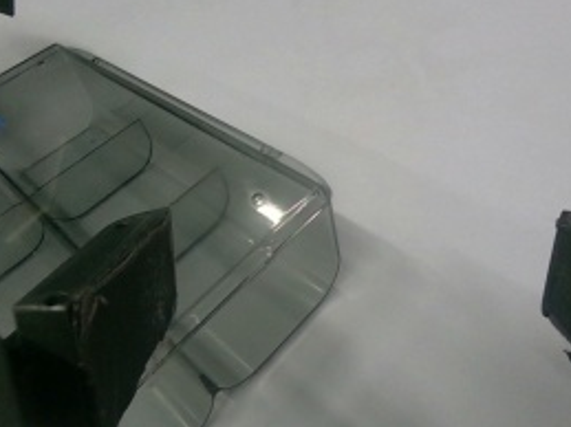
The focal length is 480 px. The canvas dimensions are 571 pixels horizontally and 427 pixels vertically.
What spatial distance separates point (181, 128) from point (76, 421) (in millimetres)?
140

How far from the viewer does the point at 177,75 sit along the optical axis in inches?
11.70

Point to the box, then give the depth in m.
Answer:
(100, 183), 0.238 m

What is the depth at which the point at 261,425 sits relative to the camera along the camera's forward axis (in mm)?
149

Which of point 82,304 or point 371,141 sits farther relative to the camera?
point 371,141

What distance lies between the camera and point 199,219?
8.18 inches

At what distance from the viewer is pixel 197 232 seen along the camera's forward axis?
20.4cm

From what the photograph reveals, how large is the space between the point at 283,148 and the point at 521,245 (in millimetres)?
116

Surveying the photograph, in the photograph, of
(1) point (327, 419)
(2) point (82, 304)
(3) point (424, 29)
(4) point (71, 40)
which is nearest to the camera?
(2) point (82, 304)

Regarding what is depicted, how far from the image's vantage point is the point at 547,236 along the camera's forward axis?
17.2cm

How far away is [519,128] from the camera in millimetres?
210

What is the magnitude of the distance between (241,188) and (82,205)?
0.287 feet

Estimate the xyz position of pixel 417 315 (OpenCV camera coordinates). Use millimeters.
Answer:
(46, 35, 162)

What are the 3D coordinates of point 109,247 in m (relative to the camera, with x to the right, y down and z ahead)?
(-0.029, 0.006, 0.080)

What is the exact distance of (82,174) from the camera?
9.60 inches

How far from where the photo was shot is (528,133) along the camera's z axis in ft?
0.680

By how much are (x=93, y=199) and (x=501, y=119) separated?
0.194 metres

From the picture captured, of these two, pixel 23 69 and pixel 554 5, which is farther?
pixel 554 5
